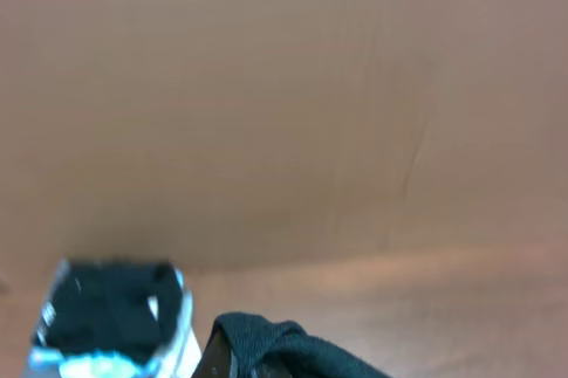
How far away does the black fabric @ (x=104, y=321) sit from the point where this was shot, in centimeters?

Around 59.6 cm

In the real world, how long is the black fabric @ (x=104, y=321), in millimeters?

Around 208 mm

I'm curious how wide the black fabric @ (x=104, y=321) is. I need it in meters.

Around 0.147 m

